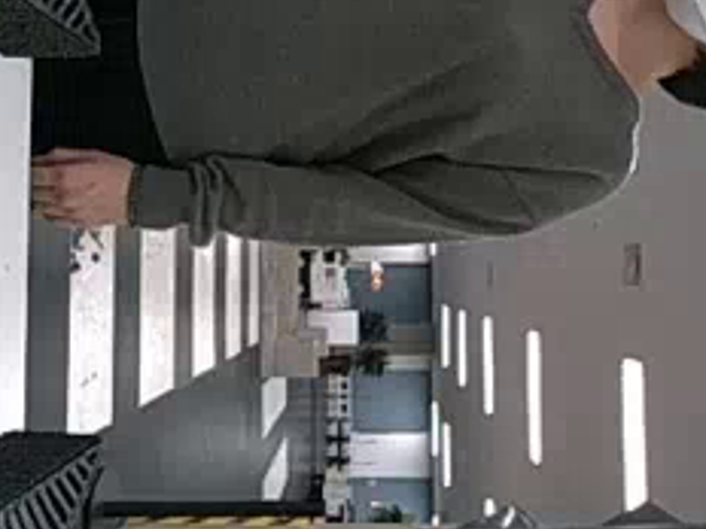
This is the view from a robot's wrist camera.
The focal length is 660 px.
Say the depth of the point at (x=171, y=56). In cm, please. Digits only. 66.0
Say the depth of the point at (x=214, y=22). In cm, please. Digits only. 64.8
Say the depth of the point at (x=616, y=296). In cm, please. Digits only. 435.6
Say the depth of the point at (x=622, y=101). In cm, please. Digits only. 73.4
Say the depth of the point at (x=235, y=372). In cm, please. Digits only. 526.1
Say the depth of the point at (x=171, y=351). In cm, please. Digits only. 356.1
